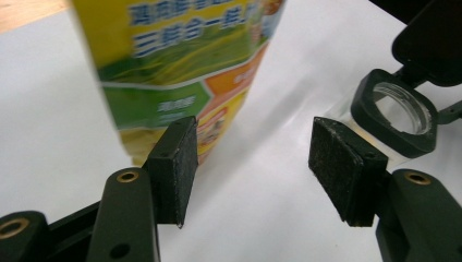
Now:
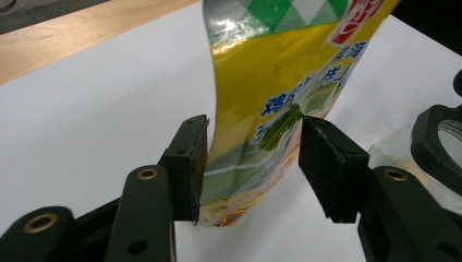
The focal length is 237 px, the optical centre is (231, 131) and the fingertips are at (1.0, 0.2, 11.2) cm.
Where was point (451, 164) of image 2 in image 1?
[379, 117]
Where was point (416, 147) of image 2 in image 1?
[354, 106]
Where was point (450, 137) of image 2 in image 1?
[385, 97]
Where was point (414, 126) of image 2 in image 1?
[357, 90]
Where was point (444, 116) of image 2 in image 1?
[381, 78]
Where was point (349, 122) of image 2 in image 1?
[307, 91]
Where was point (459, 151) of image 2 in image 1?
[391, 108]
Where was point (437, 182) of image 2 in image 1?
[375, 140]
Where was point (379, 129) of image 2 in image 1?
[333, 97]
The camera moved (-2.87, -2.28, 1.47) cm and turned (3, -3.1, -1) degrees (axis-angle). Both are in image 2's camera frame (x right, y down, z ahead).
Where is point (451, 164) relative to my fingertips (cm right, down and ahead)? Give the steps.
Match in image 1: (379, 117)
Lens distortion: small
Corrected for the turn = (379, 117) rotated by (-3, 3.1, 1) degrees = (397, 132)
Parallax in x = 397 − 451 = -54 px
Pixels from centre = 397 − 231 = 166 px
Depth = (focal length × move right − pixels from centre × move ahead) / parallax = (237 × (-2.87) − 166 × 1.47) / (-54) = (-680.19 − 244.02) / (-54) = -924.21 / (-54) = 17.1 cm
Right of the camera ≈ 16.1 cm
Down from the camera ≈ 2.4 cm
From the fingertips = (right, down, depth) − fingertips = (16.1, 2.4, 17.1) − (1.0, 0.2, 11.2) = (15.1, 2.2, 5.9) cm
Would the fingertips close on that exact spot? no
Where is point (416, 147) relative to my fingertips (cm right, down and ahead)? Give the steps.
Match in image 1: (354, 106)
Lens distortion: small
Corrected for the turn = (354, 106) rotated by (-3, 3.1, 1) degrees = (371, 120)
Parallax in x = 371 − 416 = -45 px
Pixels from centre = 371 − 231 = 140 px
Depth = (focal length × move right − pixels from centre × move ahead) / parallax = (237 × (-2.87) − 140 × 1.47) / (-45) = (-680.19 − 205.8) / (-45) = -885.99 / (-45) = 19.7 cm
Right of the camera ≈ 15.6 cm
Down from the camera ≈ 1.4 cm
From the fingertips = (right, down, depth) − fingertips = (15.6, 1.4, 19.7) − (1.0, 0.2, 11.2) = (14.6, 1.2, 8.5) cm
Would the fingertips close on that exact spot? no
